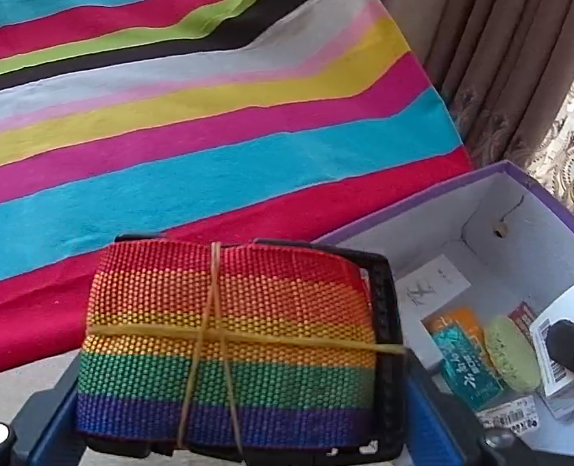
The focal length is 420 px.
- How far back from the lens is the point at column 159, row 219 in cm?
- 24.8 centimeters
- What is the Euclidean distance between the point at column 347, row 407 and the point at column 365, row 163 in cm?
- 26.4 centimeters
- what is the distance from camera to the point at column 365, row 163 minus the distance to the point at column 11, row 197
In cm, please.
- 9.6 centimeters
